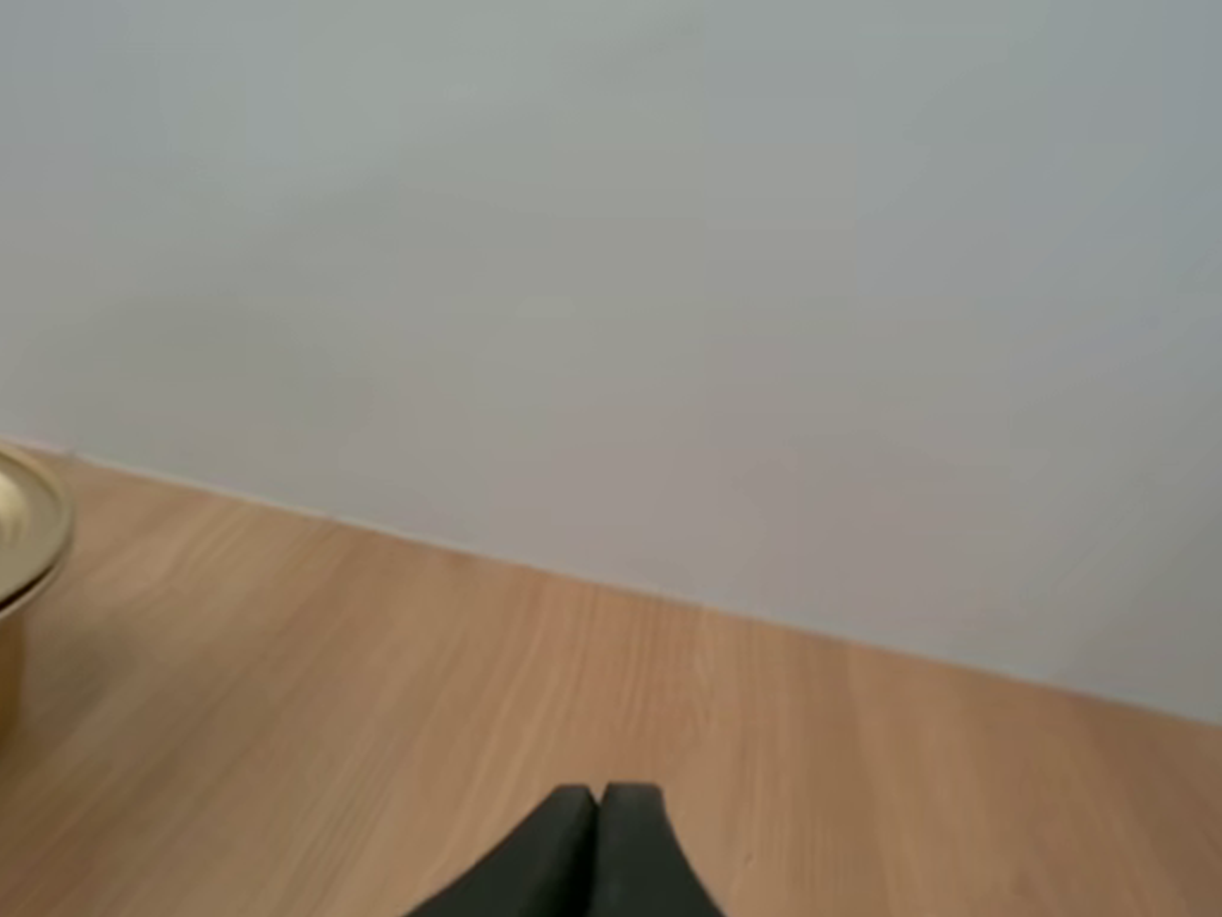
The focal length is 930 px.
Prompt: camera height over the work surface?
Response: It's 243mm up.

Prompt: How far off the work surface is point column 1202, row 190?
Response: Its height is 261mm.

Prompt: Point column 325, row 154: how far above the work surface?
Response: Its height is 180mm.

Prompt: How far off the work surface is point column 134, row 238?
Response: It's 121mm up.

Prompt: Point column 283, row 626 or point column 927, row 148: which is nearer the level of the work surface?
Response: Point column 283, row 626 is lower.

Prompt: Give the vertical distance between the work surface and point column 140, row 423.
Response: It's 28mm up.

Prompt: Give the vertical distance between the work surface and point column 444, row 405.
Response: Its height is 78mm.

